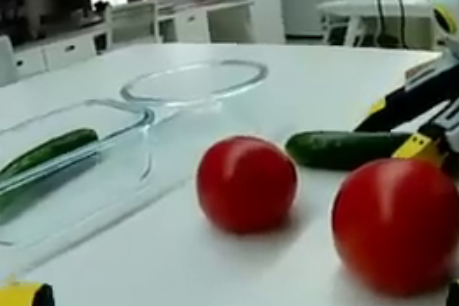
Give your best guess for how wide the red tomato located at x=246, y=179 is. Roughly 6.6 cm.
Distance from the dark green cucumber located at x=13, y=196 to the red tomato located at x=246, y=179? Roughly 17.9 cm.
